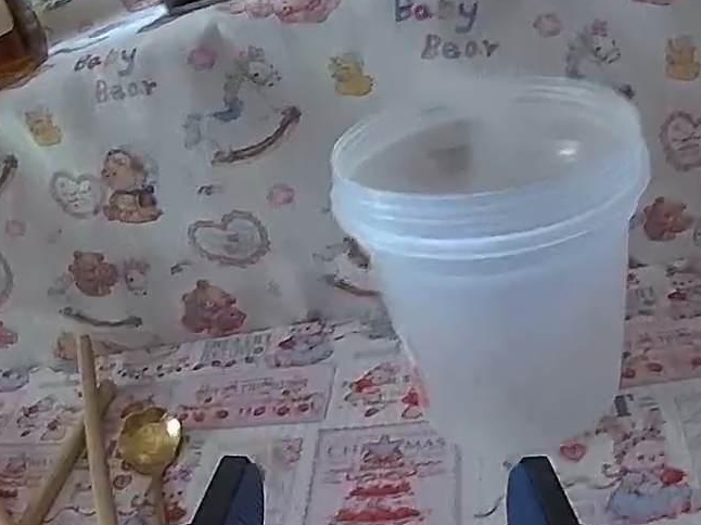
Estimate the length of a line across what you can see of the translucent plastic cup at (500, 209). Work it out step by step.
Physical size ≈ 13.4 cm
Edges: (460, 86), (573, 435)
Size in the image = sqrt((573 - 460)^2 + (435 - 86)^2) = 367 px
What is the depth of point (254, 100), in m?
0.249
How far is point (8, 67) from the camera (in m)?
0.263
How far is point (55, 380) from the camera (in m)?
0.324
